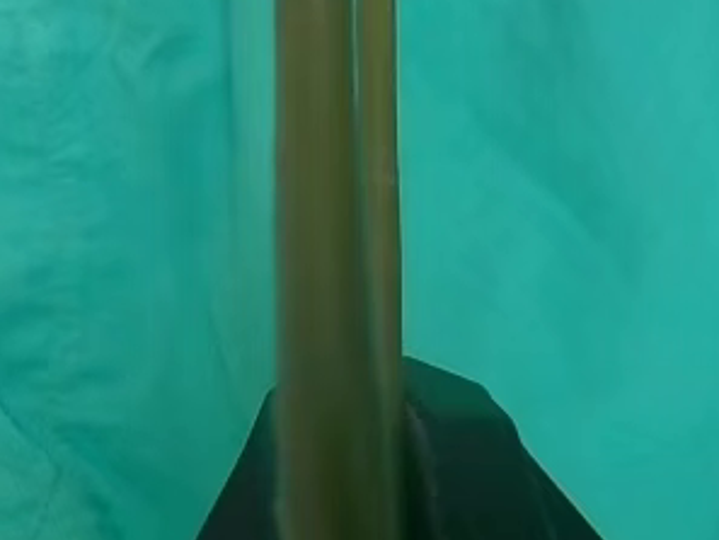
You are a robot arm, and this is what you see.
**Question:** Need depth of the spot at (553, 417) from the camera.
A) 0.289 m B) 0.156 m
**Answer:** B)

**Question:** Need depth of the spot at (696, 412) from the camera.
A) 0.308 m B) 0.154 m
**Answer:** B)

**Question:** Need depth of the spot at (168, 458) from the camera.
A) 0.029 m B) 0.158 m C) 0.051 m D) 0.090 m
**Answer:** B)

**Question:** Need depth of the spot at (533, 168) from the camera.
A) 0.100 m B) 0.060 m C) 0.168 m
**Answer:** C)

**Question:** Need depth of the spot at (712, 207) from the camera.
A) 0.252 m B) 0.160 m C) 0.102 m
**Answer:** B)

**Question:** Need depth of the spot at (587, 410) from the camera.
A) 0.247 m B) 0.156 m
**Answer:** B)

